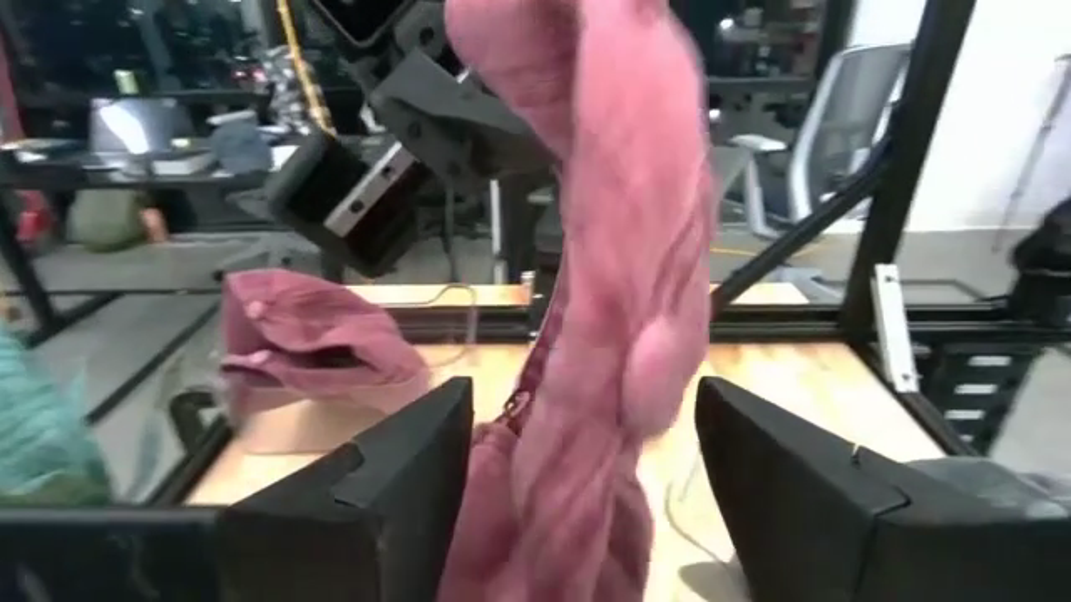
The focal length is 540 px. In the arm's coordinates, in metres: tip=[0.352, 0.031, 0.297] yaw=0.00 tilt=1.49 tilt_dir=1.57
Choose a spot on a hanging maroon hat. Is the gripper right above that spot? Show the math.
Hanging maroon hat: pixel (604, 286)
Spot straight below the gripper: below the picture
Error right in the picture ≈ 0.002 m
Error up in the picture ≈ -0.005 m (as if seen from straight overhead; perspective puts the point's pixel above the landing spot)
Picture right, in the arm's axes = (cos(yaw), sin(yaw)) = (cos(0.00), sin(0.00)) = (1.000, 0.000)
Picture up, in the arm's axes = (-sin(yaw), cos(yaw)) = (0.000, 1.000)
Move = error right × picture right + error up × picture up = 0.002 × (1.000, 0.000) + (-0.005) × (0.000, 1.000) = (0.002, -0.005) m
Goal = tip + move = (0.352, 0.031) + (0.002, -0.005) = (0.354, 0.026) m
Length of the move = √(0.002² + (-0.005)²) = 0.005 m
Lined up (within 0.02 m)? 0.005 < 0.02, so yes
